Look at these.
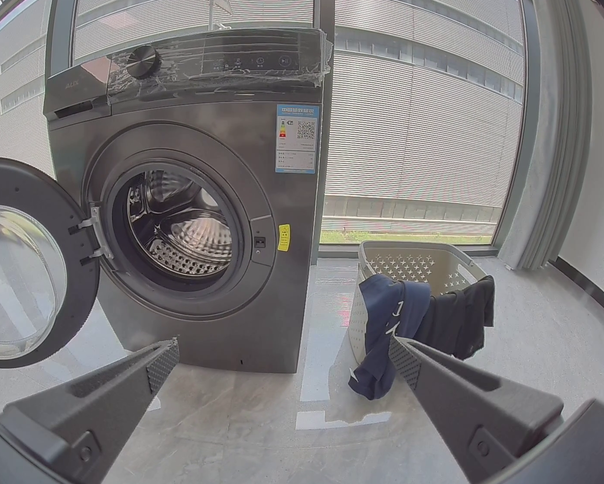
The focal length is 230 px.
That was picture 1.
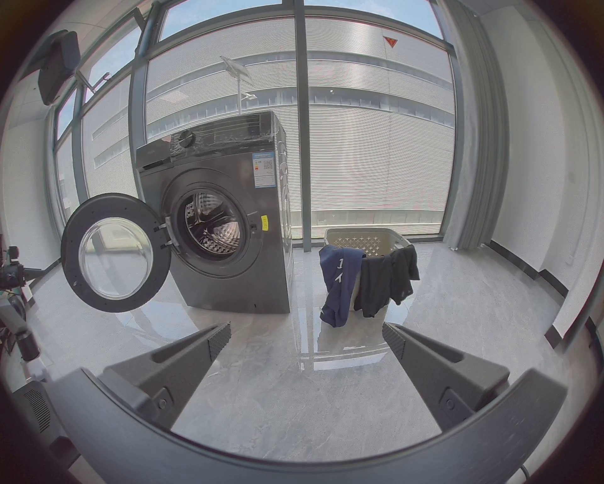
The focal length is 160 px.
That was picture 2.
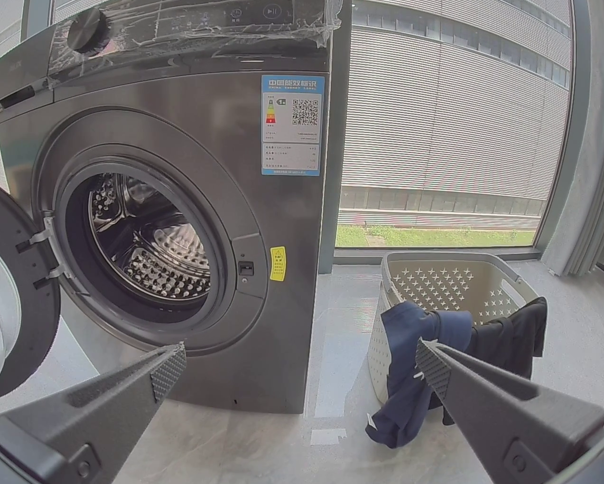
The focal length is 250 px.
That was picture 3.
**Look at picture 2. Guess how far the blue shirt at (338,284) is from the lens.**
612 mm

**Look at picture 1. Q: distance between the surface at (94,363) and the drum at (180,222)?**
591 mm

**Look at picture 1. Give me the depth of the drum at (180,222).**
691 mm

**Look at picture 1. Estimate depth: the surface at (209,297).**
484 mm

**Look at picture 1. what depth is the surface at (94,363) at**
527 mm

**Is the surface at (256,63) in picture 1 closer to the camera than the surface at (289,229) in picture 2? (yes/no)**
Yes

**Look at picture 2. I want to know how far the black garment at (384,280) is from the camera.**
615 mm

